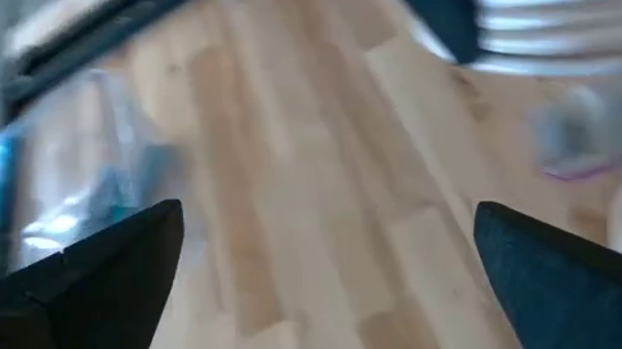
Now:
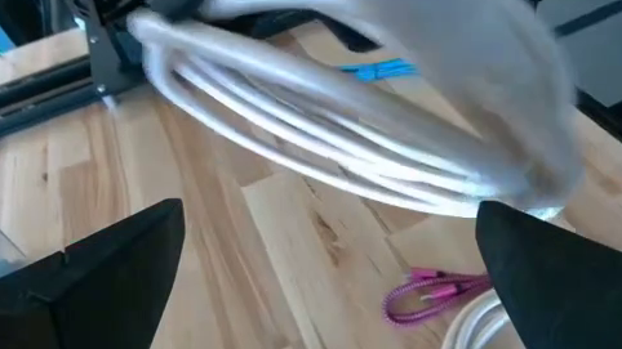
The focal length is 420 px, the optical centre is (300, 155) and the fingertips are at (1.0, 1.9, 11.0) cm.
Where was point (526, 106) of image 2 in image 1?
out of view
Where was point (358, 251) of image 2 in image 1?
[504, 106]
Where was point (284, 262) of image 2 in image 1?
[418, 120]
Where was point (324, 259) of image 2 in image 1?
[464, 116]
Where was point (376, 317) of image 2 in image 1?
[529, 171]
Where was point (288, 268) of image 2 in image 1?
[423, 126]
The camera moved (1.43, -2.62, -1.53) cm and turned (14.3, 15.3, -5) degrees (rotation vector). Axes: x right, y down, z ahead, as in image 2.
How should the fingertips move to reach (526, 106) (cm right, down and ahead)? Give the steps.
In image 1: out of view, so can't triangulate
Depth by eye: about 10.1 cm
Right of the camera = (x - centre x) * depth / focal length = (526 - 300) * 10.1 / 420 = 5.4 cm
Down from the camera = (y - centre y) * depth / focal length = (106 - 155) * 10.1 / 420 = -1.2 cm
From the fingertips = (right, down, depth) - fingertips = (5.4, -1.2, 10.1) - (1.0, 1.9, 11.0) = (4.4, -3.1, -0.9) cm
Would closing now pinch that exact spot? no
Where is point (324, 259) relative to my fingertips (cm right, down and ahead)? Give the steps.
In image 1: (464, 116)
Lens distortion: small
Without the rotation = (464, 116) rotated by (-14.3, -15.3, 5) degrees = (343, 230)
Disparity in y = 230 - 259 = -29 px
Pixels from centre = 230 - 155 = 75 px
Depth = (focal length * move down - pixels from centre * move ahead) / disparity = (420 * (-2.62) - 75 * (-1.53)) / (-29) = (-1100.4 - (-114.75)) / (-29) = -985.65 / (-29) = 34.0 cm
Right of the camera = (x - centre x) * depth / focal length = (324 - 300) * 34.0 / 420 = 1.9 cm
Down from the camera = (y - centre y) * depth / focal length = (259 - 155) * 34.0 / 420 = 8.4 cm
From the fingertips = (right, down, depth) - fingertips = (1.9, 8.4, 34.0) - (1.0, 1.9, 11.0) = (0.9, 6.5, 23.0) cm
Would closing now pinch that exact spot? no
